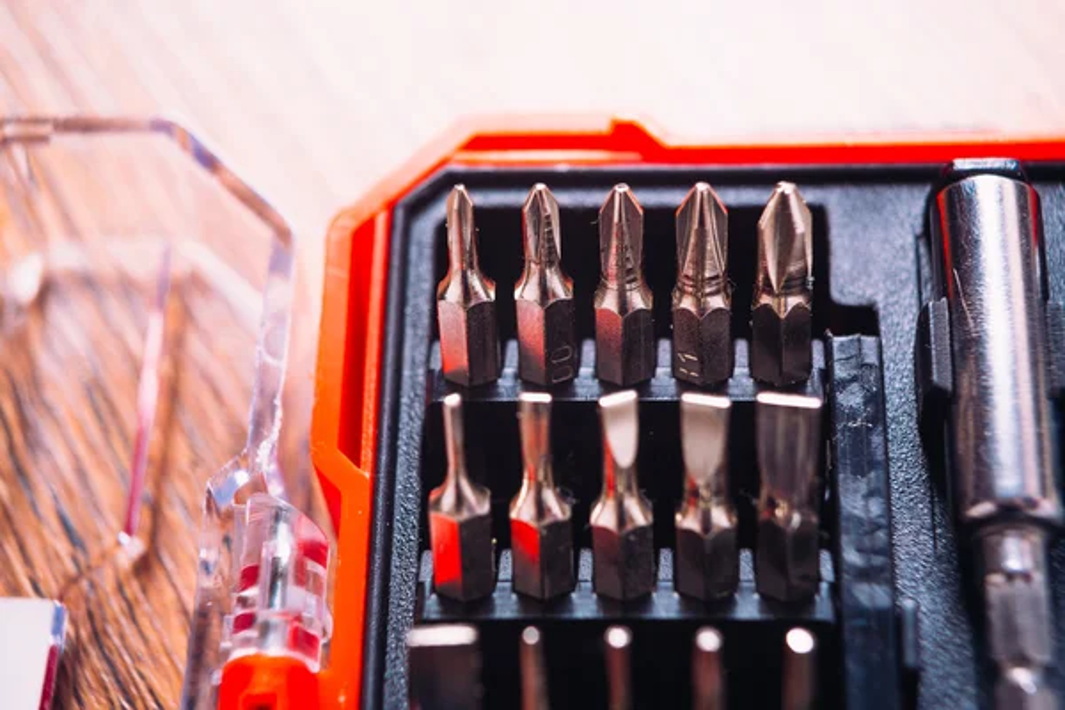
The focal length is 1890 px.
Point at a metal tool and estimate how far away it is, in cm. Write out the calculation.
Location: (622, 508)
Edge pixels: (618, 393), (623, 599)
Apparent span = sqrt((623 - 618)**2 + (599 - 393)**2) = 206 px
Physical span ~ 2.2 cm
Depth = focal length * physical span / apparent span = 1890 * 2.2 / 206 = 20.2 cm
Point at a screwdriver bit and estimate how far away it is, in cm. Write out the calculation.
Location: (460, 520)
Edge pixels: (451, 394), (465, 600)
Apparent span = sqrt((465 - 451)**2 + (600 - 394)**2) = 206 px
Physical span ~ 2.2 cm
Depth = focal length * physical span / apparent span = 1890 * 2.2 / 206 = 20.2 cm
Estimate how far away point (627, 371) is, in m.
0.214
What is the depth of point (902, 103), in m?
0.254
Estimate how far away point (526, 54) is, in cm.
26.3
